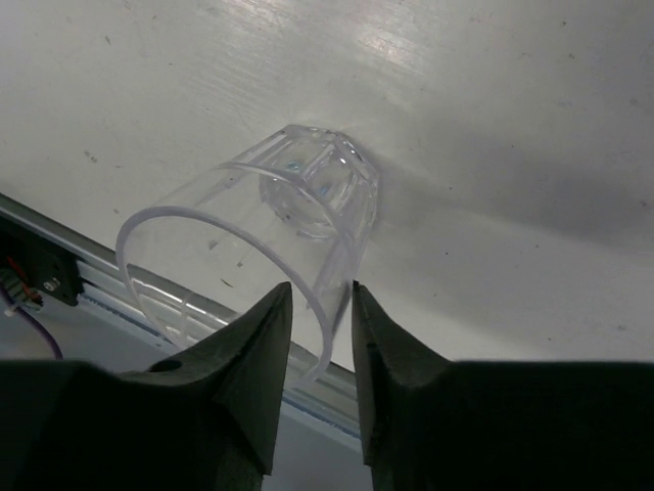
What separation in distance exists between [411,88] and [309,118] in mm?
49

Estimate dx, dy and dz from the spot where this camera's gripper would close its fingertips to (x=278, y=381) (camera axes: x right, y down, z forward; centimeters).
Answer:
(-1.1, 2.1, -3.3)

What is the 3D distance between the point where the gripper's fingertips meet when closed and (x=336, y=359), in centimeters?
15.1

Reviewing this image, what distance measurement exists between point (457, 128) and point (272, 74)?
84 mm

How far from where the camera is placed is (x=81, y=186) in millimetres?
275

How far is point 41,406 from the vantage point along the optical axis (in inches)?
1.24

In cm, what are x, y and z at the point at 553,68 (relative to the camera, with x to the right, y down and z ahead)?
(7.6, -6.1, 13.9)

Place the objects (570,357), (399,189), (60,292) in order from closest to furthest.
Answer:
(399,189), (570,357), (60,292)

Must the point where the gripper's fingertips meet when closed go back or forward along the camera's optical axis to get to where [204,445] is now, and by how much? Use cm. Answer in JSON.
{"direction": "back", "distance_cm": 9.0}

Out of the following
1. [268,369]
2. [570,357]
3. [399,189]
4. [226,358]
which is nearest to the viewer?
[226,358]

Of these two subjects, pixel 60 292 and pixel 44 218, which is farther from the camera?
pixel 60 292

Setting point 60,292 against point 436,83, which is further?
point 60,292

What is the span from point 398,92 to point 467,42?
31 millimetres

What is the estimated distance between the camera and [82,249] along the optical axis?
0.32 meters

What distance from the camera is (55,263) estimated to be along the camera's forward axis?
328 millimetres

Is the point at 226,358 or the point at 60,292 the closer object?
the point at 226,358

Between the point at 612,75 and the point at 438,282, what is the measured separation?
4.63 inches

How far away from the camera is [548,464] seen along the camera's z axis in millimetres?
29

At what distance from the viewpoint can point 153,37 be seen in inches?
7.39

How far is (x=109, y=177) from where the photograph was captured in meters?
0.26

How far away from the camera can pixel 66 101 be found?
23.2cm

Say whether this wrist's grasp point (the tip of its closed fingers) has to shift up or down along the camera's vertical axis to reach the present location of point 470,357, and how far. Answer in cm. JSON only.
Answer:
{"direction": "down", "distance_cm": 4.9}

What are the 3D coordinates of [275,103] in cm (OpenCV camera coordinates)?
(-2.8, -6.5, 18.5)

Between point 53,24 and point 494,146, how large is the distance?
22.5 centimetres

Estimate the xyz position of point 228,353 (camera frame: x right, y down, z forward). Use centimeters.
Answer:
(-2.2, 2.2, 8.2)

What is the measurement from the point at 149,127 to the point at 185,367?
0.19 meters

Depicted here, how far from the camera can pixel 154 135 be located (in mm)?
223
